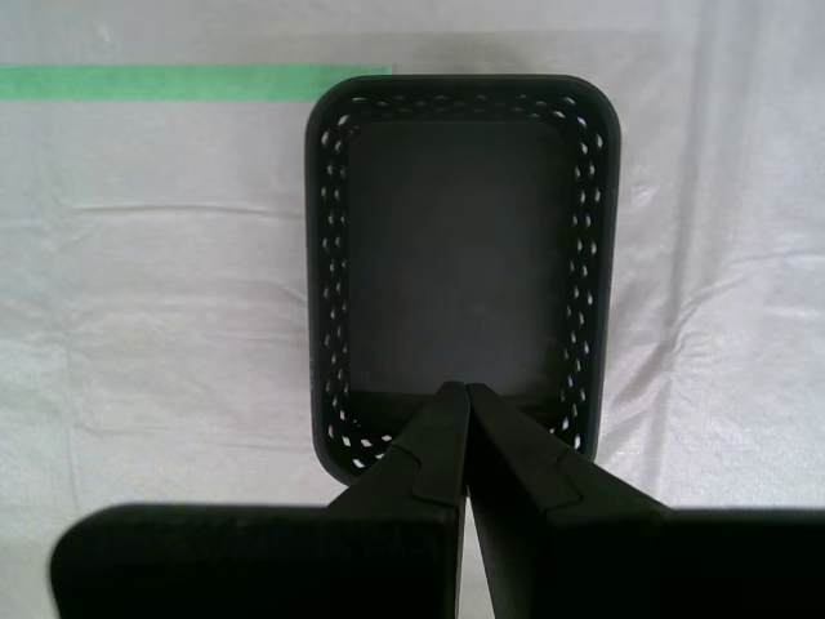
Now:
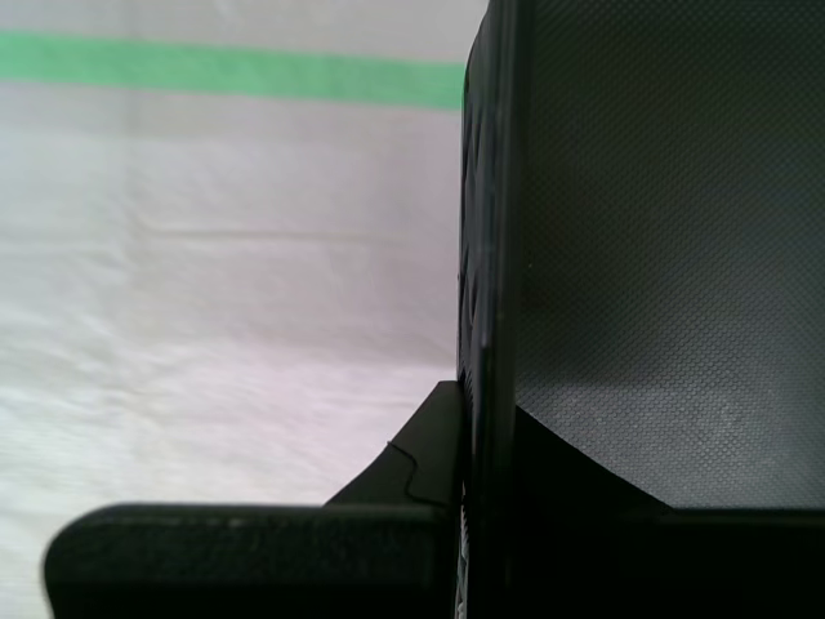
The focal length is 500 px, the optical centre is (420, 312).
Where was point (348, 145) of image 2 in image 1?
[206, 136]
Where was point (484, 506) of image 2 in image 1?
on the gripper
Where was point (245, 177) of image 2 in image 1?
[133, 165]
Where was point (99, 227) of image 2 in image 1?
[32, 207]
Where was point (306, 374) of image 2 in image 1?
[190, 317]
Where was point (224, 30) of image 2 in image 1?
[108, 52]
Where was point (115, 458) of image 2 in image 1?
[56, 384]
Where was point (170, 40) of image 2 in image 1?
[70, 63]
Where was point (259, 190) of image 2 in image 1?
[144, 174]
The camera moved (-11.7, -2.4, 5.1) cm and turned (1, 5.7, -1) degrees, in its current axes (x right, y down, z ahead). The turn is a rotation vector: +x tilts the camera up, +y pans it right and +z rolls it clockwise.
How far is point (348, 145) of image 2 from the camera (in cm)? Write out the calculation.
Same point in image 1: (206, 136)
Lens distortion: small
Corrected for the turn = (206, 136) rotated by (-1, -5.7, 1) degrees = (149, 133)
Parallax in x = 149 - 348 = -199 px
Pixels from centre = 149 - 420 = -271 px
Depth = (focal length * move right - pixels from centre * move ahead) / parallax = (500 * (-11.7) - (-271) * 5.1) / (-199) = (-5850 - (-1382.1)) / (-199) = -4467.9 / (-199) = 22.5 cm
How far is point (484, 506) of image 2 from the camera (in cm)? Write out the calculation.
Same point in image 1: it moves with the camera, so can't triangulate
Depth: about 7.3 cm
